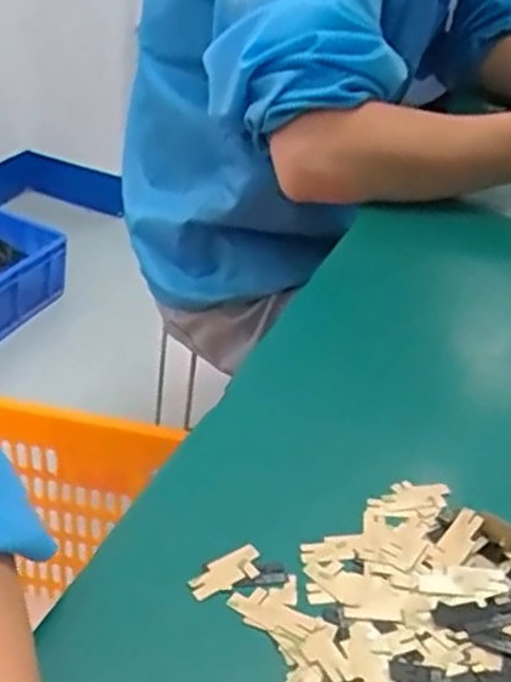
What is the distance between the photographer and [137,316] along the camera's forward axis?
2.17 m

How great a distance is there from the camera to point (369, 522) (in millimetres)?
414

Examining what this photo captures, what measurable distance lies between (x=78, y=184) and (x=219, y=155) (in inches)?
55.28

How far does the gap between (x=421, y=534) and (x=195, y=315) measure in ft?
1.96

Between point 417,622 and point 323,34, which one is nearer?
point 417,622

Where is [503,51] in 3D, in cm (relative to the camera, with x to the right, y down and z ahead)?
(31.6, -37.0, 105.1)

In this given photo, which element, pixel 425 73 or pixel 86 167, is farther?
pixel 86 167

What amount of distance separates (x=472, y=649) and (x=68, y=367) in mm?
2027

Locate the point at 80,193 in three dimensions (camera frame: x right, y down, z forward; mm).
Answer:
(-485, -408, 2182)

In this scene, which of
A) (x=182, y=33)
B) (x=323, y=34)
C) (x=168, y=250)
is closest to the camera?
(x=323, y=34)

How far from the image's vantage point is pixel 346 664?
0.34 metres

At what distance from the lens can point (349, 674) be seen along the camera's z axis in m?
0.34

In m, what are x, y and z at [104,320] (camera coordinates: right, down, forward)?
(-0.433, -0.059, 2.243)

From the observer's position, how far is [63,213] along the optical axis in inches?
86.12

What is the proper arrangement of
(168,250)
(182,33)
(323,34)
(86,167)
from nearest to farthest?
(323,34)
(182,33)
(168,250)
(86,167)

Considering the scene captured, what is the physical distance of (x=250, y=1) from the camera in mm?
737

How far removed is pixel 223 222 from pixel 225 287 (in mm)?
76

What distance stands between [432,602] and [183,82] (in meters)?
0.67

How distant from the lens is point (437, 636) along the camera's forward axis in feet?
1.17

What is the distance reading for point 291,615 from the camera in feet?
1.17

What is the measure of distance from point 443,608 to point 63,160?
1.98 m

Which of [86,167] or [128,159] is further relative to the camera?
[86,167]

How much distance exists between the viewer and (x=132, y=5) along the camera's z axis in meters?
2.24
